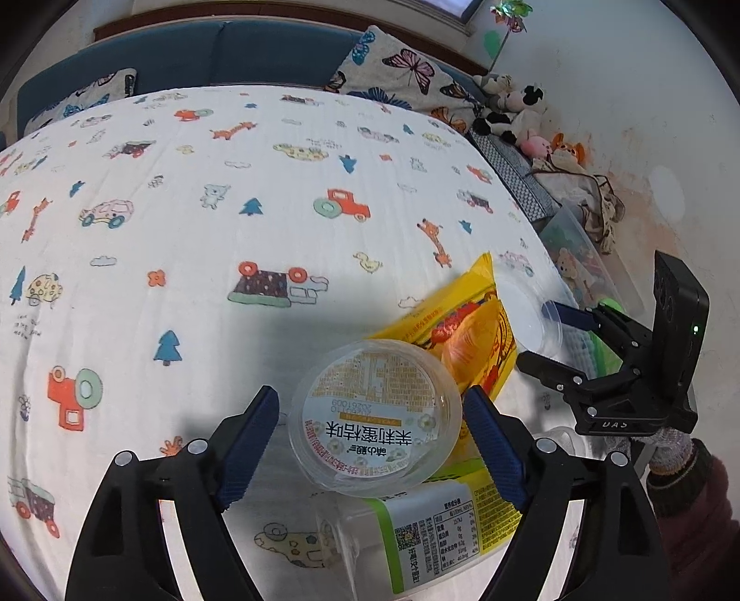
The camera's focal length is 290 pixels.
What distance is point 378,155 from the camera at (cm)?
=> 26.3 centimeters
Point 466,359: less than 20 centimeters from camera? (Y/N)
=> Y
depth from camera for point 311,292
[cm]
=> 16.3 centimeters
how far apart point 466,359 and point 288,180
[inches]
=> 7.1 inches
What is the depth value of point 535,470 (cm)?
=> 6.3 centimeters
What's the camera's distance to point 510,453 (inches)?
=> 2.8 inches
